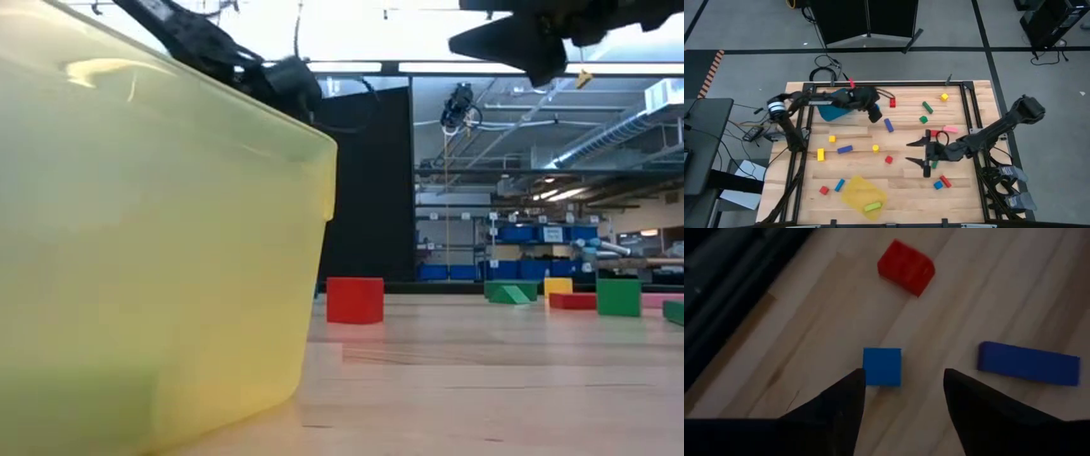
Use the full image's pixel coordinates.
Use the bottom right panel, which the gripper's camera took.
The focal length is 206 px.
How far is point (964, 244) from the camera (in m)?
0.20
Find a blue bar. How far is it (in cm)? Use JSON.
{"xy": [1028, 363], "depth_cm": 16.1}
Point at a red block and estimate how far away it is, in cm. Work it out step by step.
Position in the image: (906, 266)
Opposite edges: (883, 254), (930, 280)
Size in pixels = sqrt((930 - 883)**2 + (280 - 254)**2) = 54 px
Actual size ~ 4.8 cm
Distance from the camera = focal length * actual size / size in pixels = 206 * 4.8 / 54 = 18.3 cm
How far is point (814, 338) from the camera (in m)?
0.20
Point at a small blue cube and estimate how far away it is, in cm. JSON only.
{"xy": [882, 366], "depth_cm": 15.5}
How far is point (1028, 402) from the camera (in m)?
0.17
